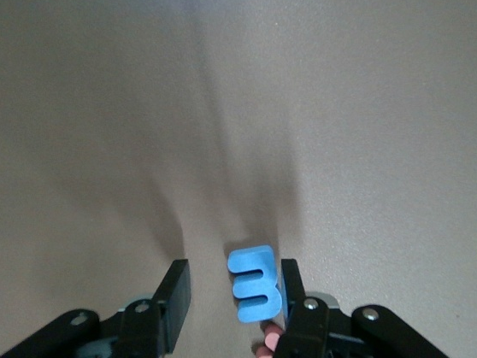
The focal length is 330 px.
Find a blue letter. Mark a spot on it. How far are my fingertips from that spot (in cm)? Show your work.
Where the fingertips would meet: at (234, 274), depth ≈ 16.4 cm
Blue letter: at (256, 284), depth ≈ 16.9 cm
Ahead = object depth - fingertip depth = 16.9 - 16.4 = 0.5 cm
Right of the fingertips ≈ 1.1 cm
Down from the fingertips ≈ 0.7 cm
Total distance = √(ahead² + right² + down²) = √(0.5² + 1.1² + 0.7²) = 1.4 cm
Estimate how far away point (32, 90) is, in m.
0.165
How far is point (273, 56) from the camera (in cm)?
16.7
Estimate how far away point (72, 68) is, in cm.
16.5
